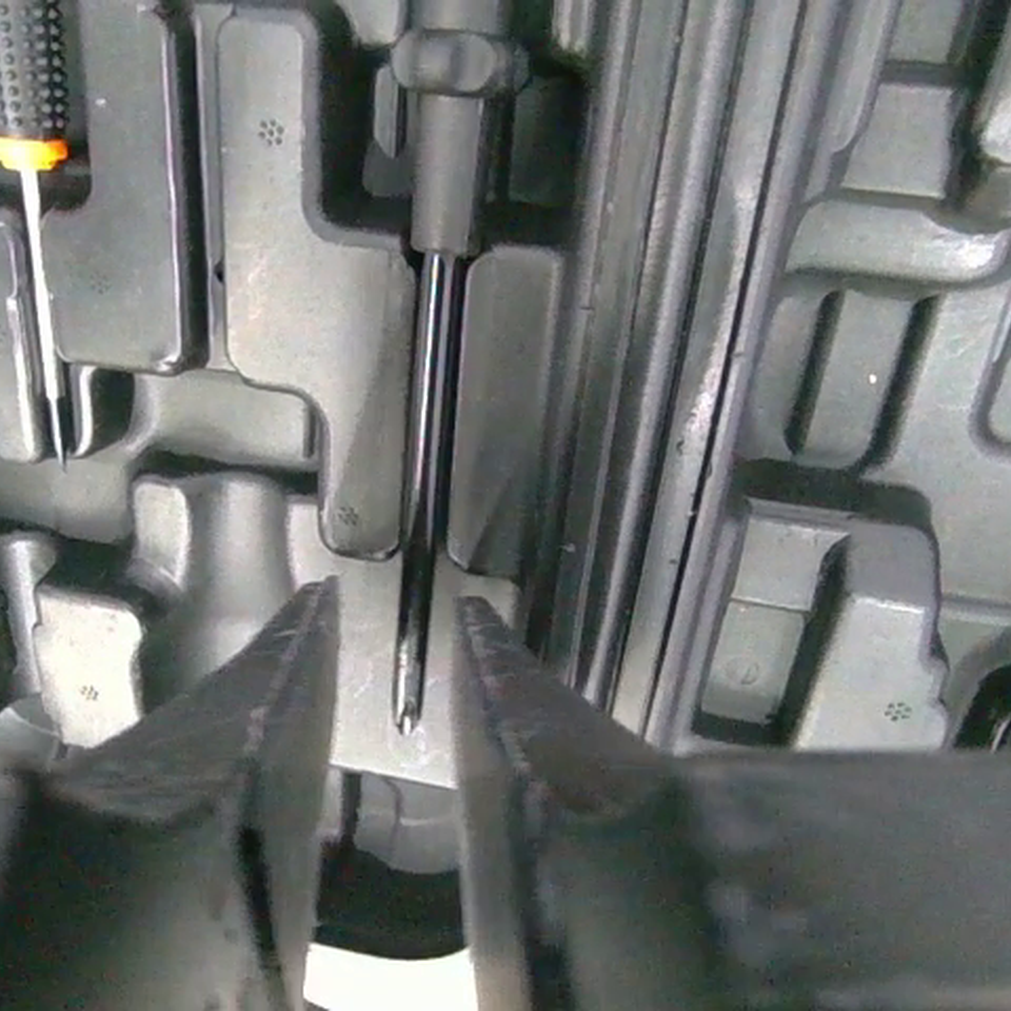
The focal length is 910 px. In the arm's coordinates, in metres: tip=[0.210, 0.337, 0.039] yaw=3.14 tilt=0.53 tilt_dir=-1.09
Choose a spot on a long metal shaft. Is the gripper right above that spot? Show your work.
Long metal shaft: pixel (445, 272)
Where the gripper would land: (397, 599)
Offset right in the picture ≈ 0.009 m
Offset up in the picture ≈ 0.055 m
Picture right, in the arm's axes = (cos(yaw), sin(yaw)) = (cos(3.14), sin(3.14)) = (-1.000, 0.002)
Picture up, in the arm's axes = (-sin(yaw), cos(yaw)) = (-0.002, -1.000)
Move = offset right × picture right + offset up × picture up = 0.009 × (-1.000, 0.002) + 0.055 × (-0.002, -1.000) = (-0.009, -0.055) m
Target = tip + move = (0.210, 0.337) + (-0.009, -0.055) = (0.201, 0.282) m
Length of the move = √((-0.009)² + (-0.055)²) = 0.056 m
Lined up (within 0.02 m)? 0.056 ≥ 0.02, so no
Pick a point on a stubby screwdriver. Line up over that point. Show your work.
Stubby screwdriver: pixel (15, 83)
Where the gripper would land: (397, 599)
Offset right in the picture ≈ -0.053 m
Offset up in the picture ≈ 0.079 m
Picture right, in the arm's axes = (cos(yaw), sin(yaw)) = (cos(3.14), sin(3.14)) = (-1.000, 0.002)
Picture up, in the arm's axes = (-sin(yaw), cos(yaw)) = (-0.002, -1.000)
Move = offset right × picture right + offset up × picture up = -0.053 × (-1.000, 0.002) + 0.079 × (-0.002, -1.000) = (0.053, -0.079) m
Target = tip + move = (0.210, 0.337) + (0.053, -0.079) = (0.263, 0.258) m
Length of the move = √(0.053² + (-0.079)²) = 0.095 m
Lined up already (within 0.02 m)? 0.095 ≥ 0.02, so no
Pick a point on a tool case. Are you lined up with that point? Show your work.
Tool case: pixel (873, 483)
Where the gripper would land: (397, 599)
Offset right in the picture ≈ 0.072 m
Offset up in the picture ≈ 0.024 m
Picture right, in the arm's axes = (cos(yaw), sin(yaw)) = (cos(3.14), sin(3.14)) = (-1.000, 0.002)
Picture up, in the arm's axes = (-sin(yaw), cos(yaw)) = (-0.002, -1.000)
Move = offset right × picture right + offset up × picture up = 0.072 × (-1.000, 0.002) + 0.024 × (-0.002, -1.000) = (-0.072, -0.024) m
Target = tip + move = (0.210, 0.337) + (-0.072, -0.024) = (0.138, 0.313) m
Length of the move = √((-0.072)² + (-0.024)²) = 0.076 m
Lined up (within 0.02 m)? 0.076 ≥ 0.02, so no
